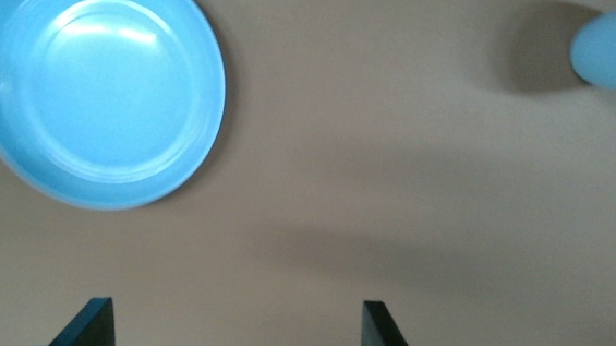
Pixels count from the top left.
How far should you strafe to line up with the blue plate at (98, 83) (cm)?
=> left by 12.8 cm
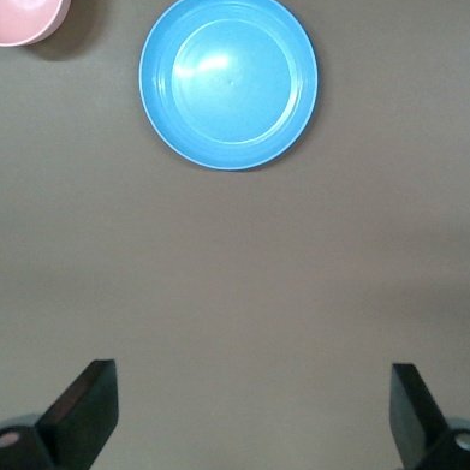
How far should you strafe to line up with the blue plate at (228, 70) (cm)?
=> left by 5.4 cm
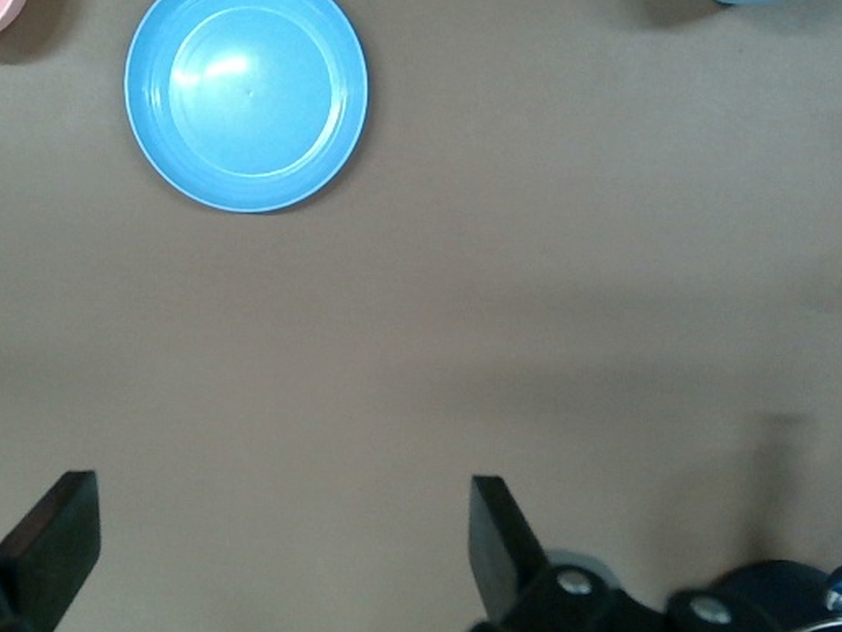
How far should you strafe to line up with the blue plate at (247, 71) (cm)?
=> left by 5.6 cm
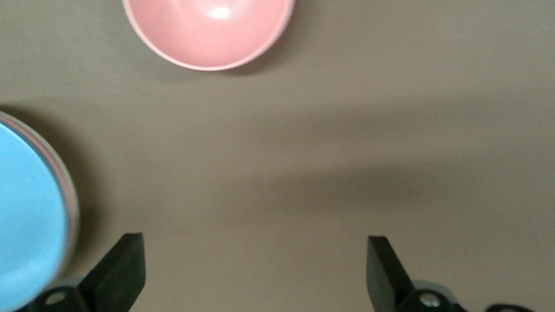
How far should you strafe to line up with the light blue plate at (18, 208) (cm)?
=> left by 23.4 cm
